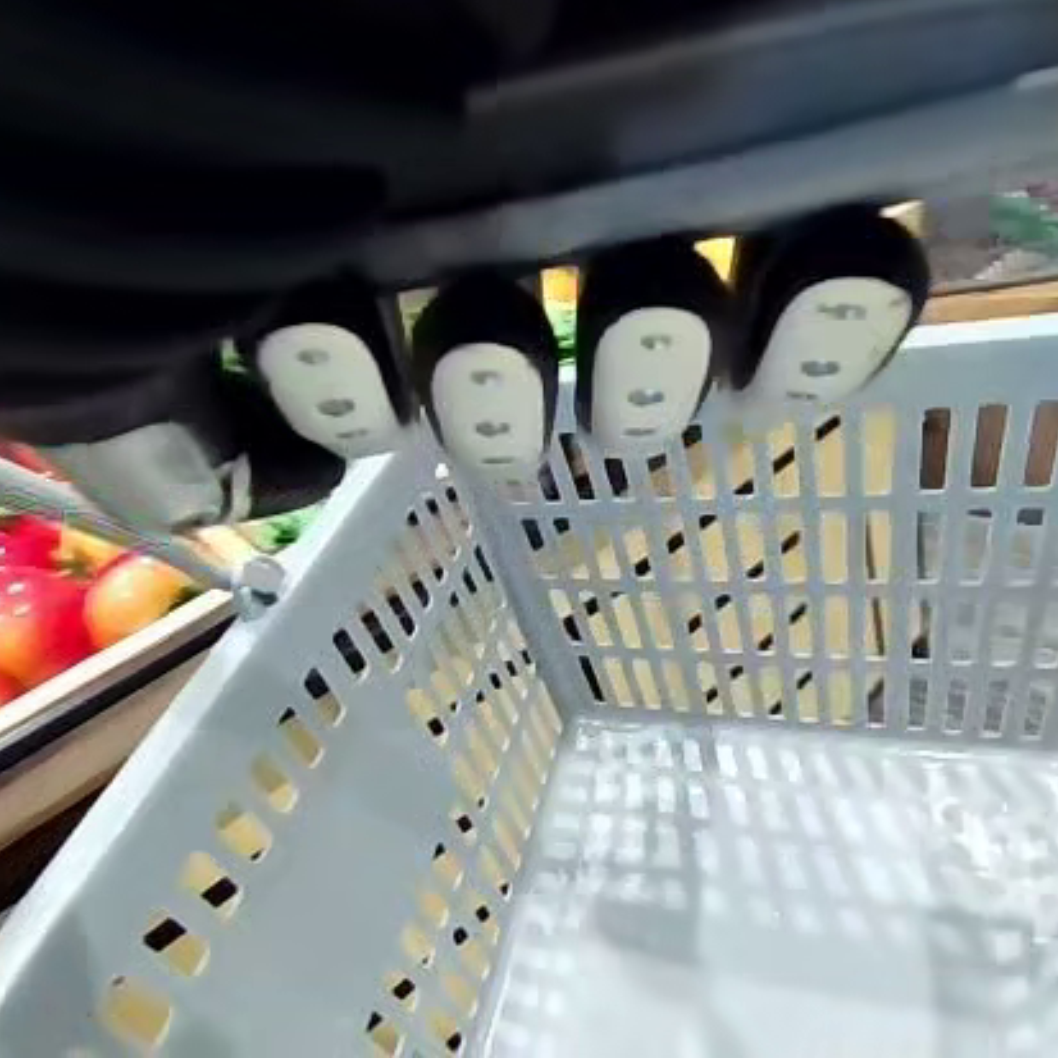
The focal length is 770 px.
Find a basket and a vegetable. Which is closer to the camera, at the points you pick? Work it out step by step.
Basket: at (869, 726), depth ≈ 32.7 cm
Vegetable: at (16, 623), depth ≈ 39.3 cm
Comparison: 32.7 < 39.3
Answer: basket
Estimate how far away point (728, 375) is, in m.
0.090
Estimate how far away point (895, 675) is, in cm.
30.9
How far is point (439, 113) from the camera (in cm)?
6.1
